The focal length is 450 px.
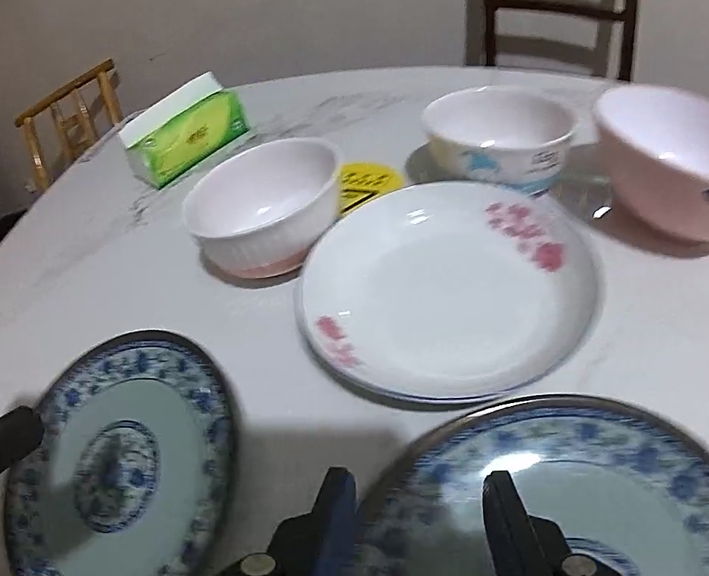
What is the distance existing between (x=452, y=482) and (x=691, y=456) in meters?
0.113

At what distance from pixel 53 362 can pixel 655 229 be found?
1.616ft

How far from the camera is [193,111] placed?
47.1 cm

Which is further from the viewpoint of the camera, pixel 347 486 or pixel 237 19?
pixel 237 19

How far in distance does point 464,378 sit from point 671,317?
13.9cm

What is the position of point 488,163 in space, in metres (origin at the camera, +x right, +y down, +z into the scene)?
(0.085, -0.085, 0.281)

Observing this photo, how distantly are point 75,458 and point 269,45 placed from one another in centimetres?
121.6

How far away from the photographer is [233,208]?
338mm

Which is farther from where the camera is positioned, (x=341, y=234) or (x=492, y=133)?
(x=492, y=133)

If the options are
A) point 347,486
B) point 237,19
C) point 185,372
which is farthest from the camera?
point 237,19

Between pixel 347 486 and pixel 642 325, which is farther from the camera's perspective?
pixel 642 325

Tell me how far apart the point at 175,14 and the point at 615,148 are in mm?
1366

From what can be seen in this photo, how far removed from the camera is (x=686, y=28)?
752 millimetres

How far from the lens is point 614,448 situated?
0.169 metres

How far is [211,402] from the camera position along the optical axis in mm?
236

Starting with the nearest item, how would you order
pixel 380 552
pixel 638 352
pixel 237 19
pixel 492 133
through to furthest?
pixel 380 552
pixel 638 352
pixel 492 133
pixel 237 19

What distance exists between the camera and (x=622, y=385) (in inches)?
7.99

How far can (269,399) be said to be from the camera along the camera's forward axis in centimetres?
24.8

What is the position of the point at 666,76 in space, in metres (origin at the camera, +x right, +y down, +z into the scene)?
(0.762, -0.592, 0.866)

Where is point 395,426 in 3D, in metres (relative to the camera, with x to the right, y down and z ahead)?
(0.020, 0.070, 0.219)

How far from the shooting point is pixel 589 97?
452 millimetres

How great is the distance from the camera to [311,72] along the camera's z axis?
3.889 feet

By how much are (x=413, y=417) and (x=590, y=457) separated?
0.091m
